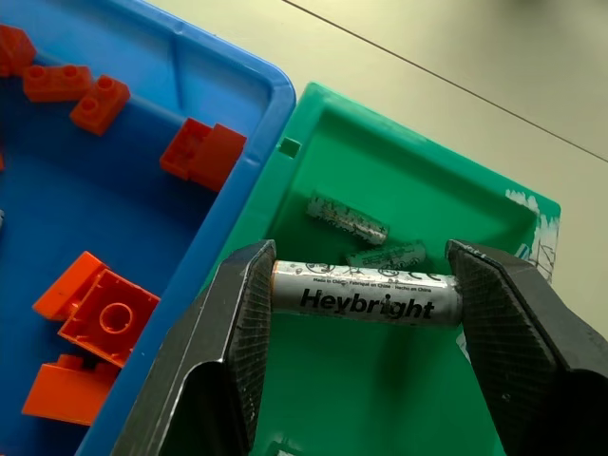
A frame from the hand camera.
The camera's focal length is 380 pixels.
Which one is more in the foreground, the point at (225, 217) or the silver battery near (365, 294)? The silver battery near (365, 294).
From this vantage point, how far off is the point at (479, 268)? 8.2 cm.
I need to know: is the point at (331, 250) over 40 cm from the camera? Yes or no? No.
